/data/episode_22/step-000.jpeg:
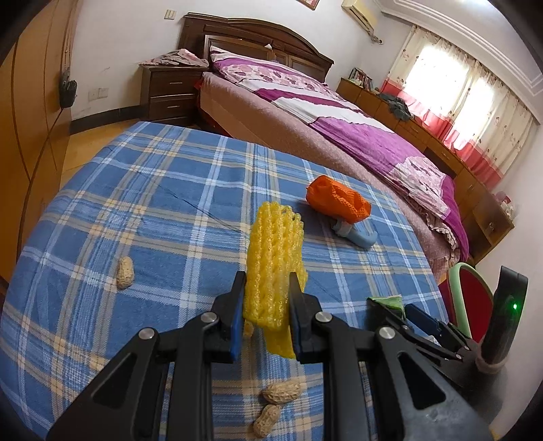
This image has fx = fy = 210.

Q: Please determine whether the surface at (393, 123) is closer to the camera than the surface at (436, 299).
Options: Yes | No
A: No
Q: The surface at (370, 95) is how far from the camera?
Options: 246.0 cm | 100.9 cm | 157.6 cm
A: 246.0 cm
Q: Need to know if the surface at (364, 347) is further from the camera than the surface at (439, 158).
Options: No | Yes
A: No
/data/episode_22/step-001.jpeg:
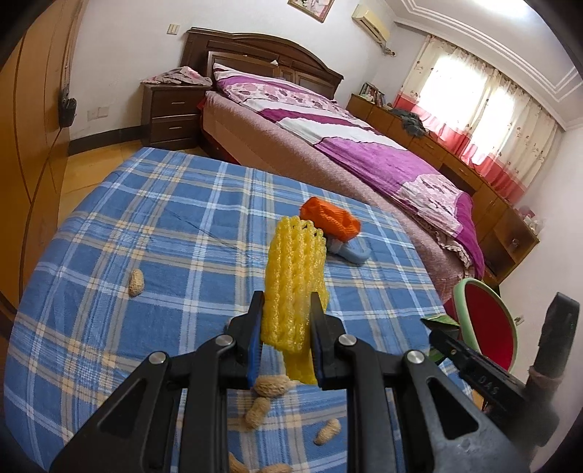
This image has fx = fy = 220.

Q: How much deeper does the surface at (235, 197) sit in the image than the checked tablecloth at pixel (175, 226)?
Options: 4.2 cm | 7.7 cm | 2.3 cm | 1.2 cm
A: 7.7 cm
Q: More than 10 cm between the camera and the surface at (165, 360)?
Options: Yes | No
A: No
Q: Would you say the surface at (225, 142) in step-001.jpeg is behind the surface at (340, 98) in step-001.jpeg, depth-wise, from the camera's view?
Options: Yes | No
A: No
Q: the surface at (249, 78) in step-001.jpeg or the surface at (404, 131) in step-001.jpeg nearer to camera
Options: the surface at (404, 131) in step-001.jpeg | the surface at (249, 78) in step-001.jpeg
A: the surface at (249, 78) in step-001.jpeg
